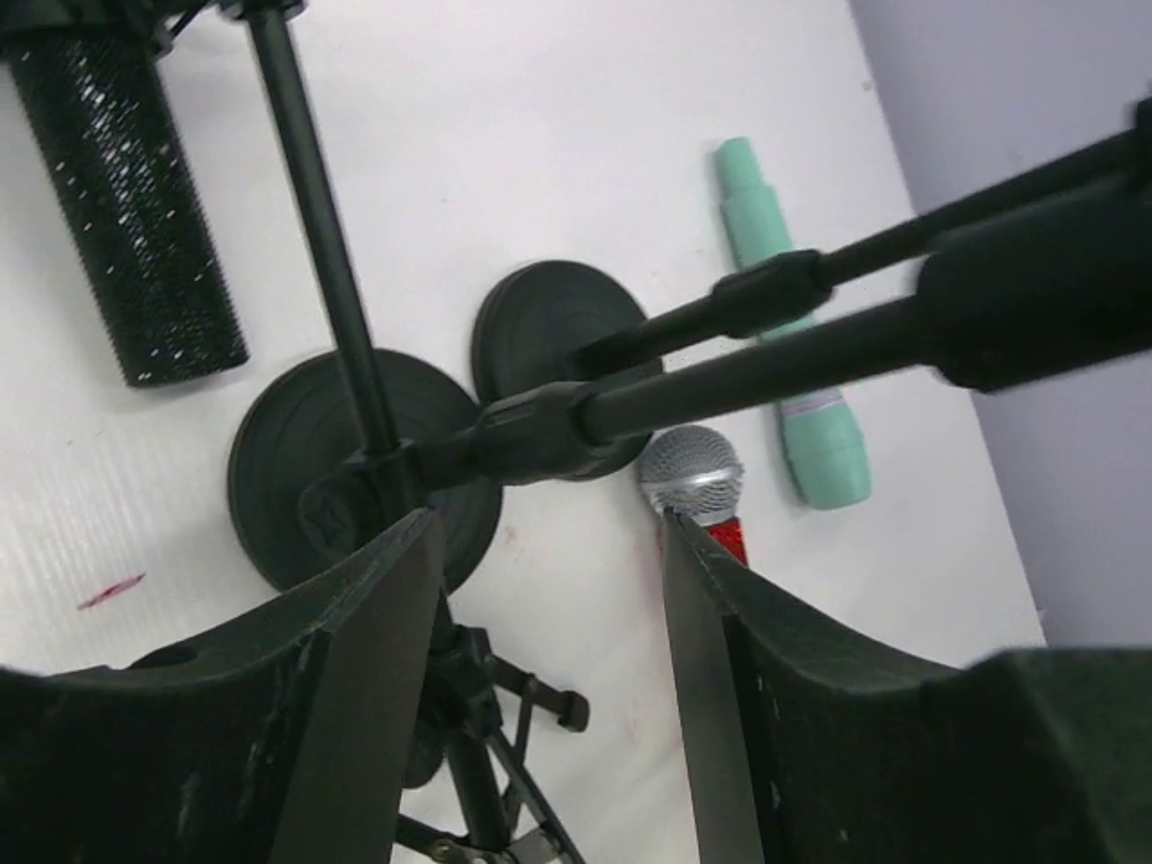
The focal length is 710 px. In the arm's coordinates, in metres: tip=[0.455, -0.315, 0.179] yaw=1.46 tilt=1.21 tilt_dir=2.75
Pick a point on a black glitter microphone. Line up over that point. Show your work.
Black glitter microphone: at (78, 54)
Going straight down, the gripper lands at: (324, 567)
Offset right in the picture ≈ -0.098 m
Offset up in the picture ≈ 0.134 m
Picture right, in the arm's axes = (cos(yaw), sin(yaw)) = (cos(1.46), sin(1.46)) = (0.111, 0.994)
Picture up, in the arm's axes = (-sin(yaw), cos(yaw)) = (-0.994, 0.111)
Move = offset right × picture right + offset up × picture up = -0.098 × (0.111, 0.994) + 0.134 × (-0.994, 0.111) = (-0.144, -0.083) m
New position = tip + move = (0.455, -0.315) + (-0.144, -0.083) = (0.311, -0.398) m
Length of the move = √((-0.144)² + (-0.083)²) = 0.166 m
Already lined up (within 0.02 m)? 0.166 ≥ 0.02, so no
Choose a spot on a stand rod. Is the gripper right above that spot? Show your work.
Stand rod: at (265, 36)
Going straight down, the gripper lands at: (324, 567)
Offset right in the picture ≈ -0.061 m
Offset up in the picture ≈ 0.117 m
Picture right, in the arm's axes = (cos(yaw), sin(yaw)) = (cos(1.46), sin(1.46)) = (0.111, 0.994)
Picture up, in the arm's axes = (-sin(yaw), cos(yaw)) = (-0.994, 0.111)
Move = offset right × picture right + offset up × picture up = -0.061 × (0.111, 0.994) + 0.117 × (-0.994, 0.111) = (-0.123, -0.048) m
New position = tip + move = (0.455, -0.315) + (-0.123, -0.048) = (0.332, -0.363) m
Length of the move = √((-0.123)² + (-0.048)²) = 0.132 m
Lined up (within 0.02 m)? 0.132 ≥ 0.02, so no
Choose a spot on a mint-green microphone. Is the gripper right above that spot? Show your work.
Mint-green microphone: at (821, 432)
Going straight down, the gripper lands at: (324, 567)
Offset right in the picture ≈ 0.272 m
Offset up in the picture ≈ 0.086 m
Picture right, in the arm's axes = (cos(yaw), sin(yaw)) = (cos(1.46), sin(1.46)) = (0.111, 0.994)
Picture up, in the arm's axes = (-sin(yaw), cos(yaw)) = (-0.994, 0.111)
Move = offset right × picture right + offset up × picture up = 0.272 × (0.111, 0.994) + 0.086 × (-0.994, 0.111) = (-0.055, 0.280) m
New position = tip + move = (0.455, -0.315) + (-0.055, 0.280) = (0.400, -0.035) m
Length of the move = √((-0.055)² + 0.280²) = 0.285 m
Lined up (within 0.02 m)? 0.285 ≥ 0.02, so no
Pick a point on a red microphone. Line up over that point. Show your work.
Red microphone: at (690, 468)
Going straight down, the gripper lands at: (324, 567)
Offset right in the picture ≈ 0.155 m
Offset up in the picture ≈ 0.048 m
Picture right, in the arm's axes = (cos(yaw), sin(yaw)) = (cos(1.46), sin(1.46)) = (0.111, 0.994)
Picture up, in the arm's axes = (-sin(yaw), cos(yaw)) = (-0.994, 0.111)
Move = offset right × picture right + offset up × picture up = 0.155 × (0.111, 0.994) + 0.048 × (-0.994, 0.111) = (-0.031, 0.159) m
New position = tip + move = (0.455, -0.315) + (-0.031, 0.159) = (0.424, -0.156) m
Length of the move = √((-0.031)² + 0.159²) = 0.162 m
Already lined up (within 0.02 m)? 0.162 ≥ 0.02, so no
